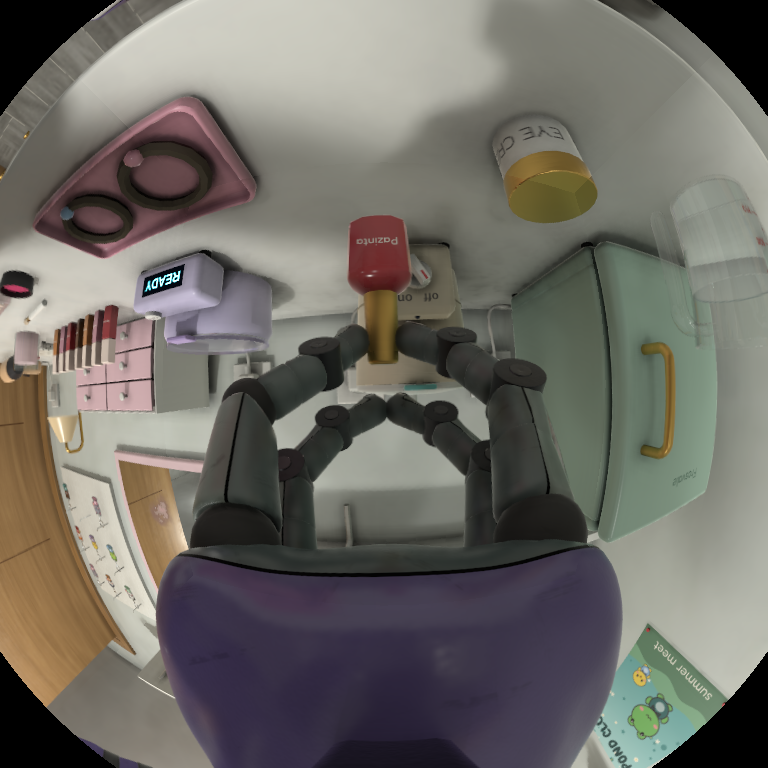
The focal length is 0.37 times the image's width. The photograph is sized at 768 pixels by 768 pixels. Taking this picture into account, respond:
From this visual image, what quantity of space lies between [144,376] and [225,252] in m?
0.277

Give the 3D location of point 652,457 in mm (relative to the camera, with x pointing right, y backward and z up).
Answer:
(231, -158, -63)

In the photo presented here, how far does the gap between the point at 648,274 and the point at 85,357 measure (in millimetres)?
729

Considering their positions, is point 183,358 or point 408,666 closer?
point 408,666

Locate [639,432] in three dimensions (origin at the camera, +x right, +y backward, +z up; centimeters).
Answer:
(22.5, -17.4, -4.3)

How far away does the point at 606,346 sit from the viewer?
0.202 metres

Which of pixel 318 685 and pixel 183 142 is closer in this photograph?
pixel 318 685

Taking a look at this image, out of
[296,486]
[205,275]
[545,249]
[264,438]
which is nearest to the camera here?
[264,438]

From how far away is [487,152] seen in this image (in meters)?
0.118

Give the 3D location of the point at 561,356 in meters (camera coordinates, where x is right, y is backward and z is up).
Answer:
(0.202, -0.277, 0.031)

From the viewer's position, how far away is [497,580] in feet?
0.091

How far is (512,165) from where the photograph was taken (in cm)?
9.6

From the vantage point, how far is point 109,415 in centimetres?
52.1

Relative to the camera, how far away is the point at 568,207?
0.106 metres

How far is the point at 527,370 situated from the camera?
0.257ft

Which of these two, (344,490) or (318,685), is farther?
(344,490)

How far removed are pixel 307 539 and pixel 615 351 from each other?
261 mm

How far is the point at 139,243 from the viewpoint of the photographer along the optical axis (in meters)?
0.159

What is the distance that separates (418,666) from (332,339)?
103 millimetres

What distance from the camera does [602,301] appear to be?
0.201 metres

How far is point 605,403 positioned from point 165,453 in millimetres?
802

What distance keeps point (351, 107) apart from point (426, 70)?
0.041m

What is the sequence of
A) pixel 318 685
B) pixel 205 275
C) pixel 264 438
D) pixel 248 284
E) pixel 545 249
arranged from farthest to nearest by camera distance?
pixel 248 284, pixel 545 249, pixel 205 275, pixel 264 438, pixel 318 685
